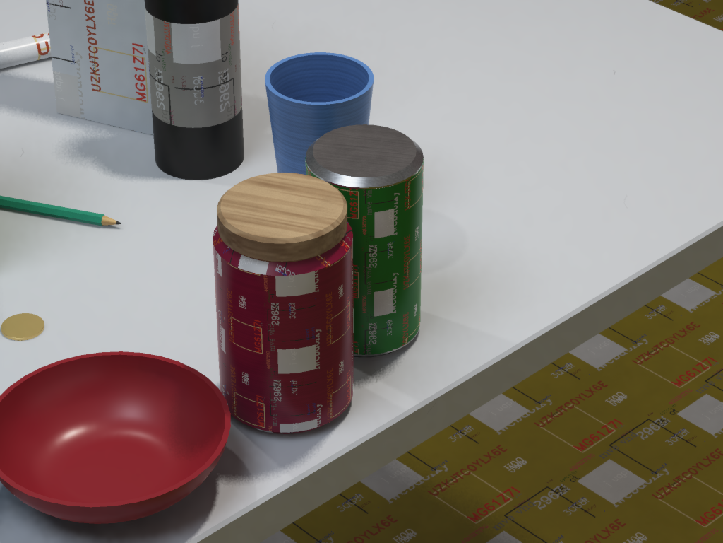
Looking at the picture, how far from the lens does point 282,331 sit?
1046 mm

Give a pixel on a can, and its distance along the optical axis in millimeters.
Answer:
[378,228], 1097 millimeters

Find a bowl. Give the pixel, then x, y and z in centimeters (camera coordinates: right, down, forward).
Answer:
(110, 435), at (-13.7, 9.0, 108.5)

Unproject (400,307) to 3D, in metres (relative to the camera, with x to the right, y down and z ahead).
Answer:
(0.022, 0.020, 1.135)

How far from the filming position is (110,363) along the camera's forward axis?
109.4 centimetres

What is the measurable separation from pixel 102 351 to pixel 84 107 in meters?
0.273

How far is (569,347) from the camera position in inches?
47.28

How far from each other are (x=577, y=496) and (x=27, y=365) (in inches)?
52.61

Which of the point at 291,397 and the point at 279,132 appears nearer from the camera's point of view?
the point at 291,397

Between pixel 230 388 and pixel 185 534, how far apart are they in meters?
0.096

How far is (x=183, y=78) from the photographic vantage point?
4.171 ft

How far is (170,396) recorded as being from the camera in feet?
3.572

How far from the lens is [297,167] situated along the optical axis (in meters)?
1.217

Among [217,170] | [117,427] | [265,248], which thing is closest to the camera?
[265,248]

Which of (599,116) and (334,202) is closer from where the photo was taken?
(334,202)

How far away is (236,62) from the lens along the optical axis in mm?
1287

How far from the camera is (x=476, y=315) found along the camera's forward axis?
1.186m

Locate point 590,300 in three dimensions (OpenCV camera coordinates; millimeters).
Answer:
(139, 18, 1199)

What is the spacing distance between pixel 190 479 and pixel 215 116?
35.2cm
